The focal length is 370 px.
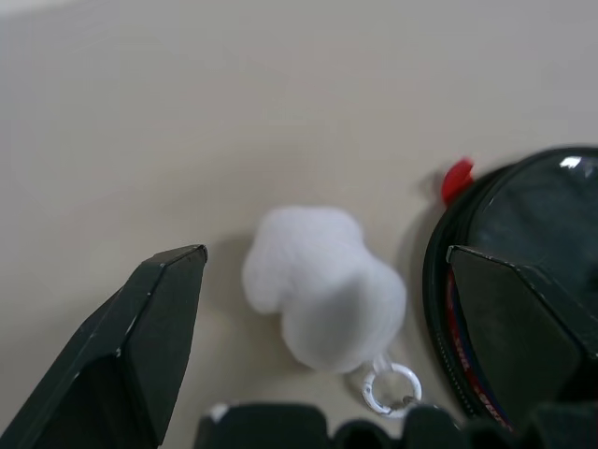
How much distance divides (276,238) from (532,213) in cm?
11.4

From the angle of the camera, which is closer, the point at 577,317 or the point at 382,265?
the point at 577,317

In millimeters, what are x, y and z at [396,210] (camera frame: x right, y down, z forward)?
(45, -7, 172)

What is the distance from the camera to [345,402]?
0.132 meters

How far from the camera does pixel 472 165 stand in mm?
182

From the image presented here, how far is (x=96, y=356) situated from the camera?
5.7cm

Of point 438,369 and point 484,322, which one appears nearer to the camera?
point 484,322

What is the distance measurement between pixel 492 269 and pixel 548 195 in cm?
10.7

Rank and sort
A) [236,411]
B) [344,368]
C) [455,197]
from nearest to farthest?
[236,411] < [344,368] < [455,197]

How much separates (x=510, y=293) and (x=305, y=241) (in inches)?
2.57

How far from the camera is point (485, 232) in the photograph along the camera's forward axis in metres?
0.152

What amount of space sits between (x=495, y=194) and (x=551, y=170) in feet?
0.110

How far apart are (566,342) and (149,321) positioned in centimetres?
7.2

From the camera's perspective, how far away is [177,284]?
0.262 feet

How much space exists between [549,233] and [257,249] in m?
0.125

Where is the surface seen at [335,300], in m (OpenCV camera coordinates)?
(0.012, 0.024, 0.118)

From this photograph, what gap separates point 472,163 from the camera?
7.21 inches

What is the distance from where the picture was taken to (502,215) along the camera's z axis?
15.6cm

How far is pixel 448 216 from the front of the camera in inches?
6.41

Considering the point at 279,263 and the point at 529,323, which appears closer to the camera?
the point at 529,323

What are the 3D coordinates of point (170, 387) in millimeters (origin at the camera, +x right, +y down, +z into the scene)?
(-26, 33, 74)

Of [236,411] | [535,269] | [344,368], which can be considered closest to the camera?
[236,411]

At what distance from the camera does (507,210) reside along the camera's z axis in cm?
15.7
